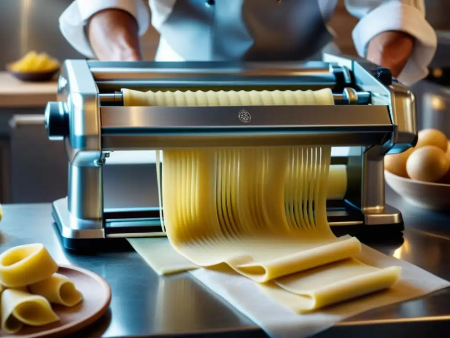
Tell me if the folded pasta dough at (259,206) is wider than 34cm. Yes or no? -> No.
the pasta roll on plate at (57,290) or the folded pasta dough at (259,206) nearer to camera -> The pasta roll on plate, by the look of it.
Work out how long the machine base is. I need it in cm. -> It's about 25.8cm long.
